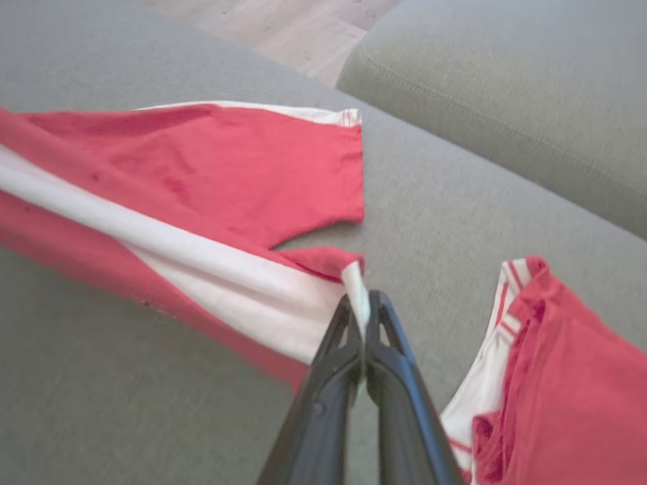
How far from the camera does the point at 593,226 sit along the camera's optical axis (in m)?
0.328

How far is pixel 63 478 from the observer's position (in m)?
0.207

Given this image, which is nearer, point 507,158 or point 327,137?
point 327,137

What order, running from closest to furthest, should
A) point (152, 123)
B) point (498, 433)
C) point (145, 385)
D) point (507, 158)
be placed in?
1. point (498, 433)
2. point (145, 385)
3. point (152, 123)
4. point (507, 158)

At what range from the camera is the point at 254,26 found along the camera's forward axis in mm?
1194

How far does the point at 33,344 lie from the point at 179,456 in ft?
0.429

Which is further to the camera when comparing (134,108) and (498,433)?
(134,108)

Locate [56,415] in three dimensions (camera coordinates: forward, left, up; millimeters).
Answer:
(223, 168, -109)

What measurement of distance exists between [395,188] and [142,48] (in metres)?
0.348

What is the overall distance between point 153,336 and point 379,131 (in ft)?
0.936

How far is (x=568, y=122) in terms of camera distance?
0.429 metres

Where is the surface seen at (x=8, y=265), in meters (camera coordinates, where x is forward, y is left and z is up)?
(0.278, 0.234, -0.017)

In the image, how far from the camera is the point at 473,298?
260 mm

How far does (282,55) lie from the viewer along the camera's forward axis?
3.630 ft

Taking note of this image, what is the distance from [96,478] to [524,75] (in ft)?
1.993

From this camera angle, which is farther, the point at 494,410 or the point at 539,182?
the point at 539,182

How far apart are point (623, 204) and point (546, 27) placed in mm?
314

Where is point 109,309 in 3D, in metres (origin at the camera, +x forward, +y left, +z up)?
(0.256, 0.149, -0.047)

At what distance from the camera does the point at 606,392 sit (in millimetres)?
193

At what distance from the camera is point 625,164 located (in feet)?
1.323

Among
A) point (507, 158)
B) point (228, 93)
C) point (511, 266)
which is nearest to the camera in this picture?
point (511, 266)

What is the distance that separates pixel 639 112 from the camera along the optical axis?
440mm

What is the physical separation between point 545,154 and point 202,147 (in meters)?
0.403
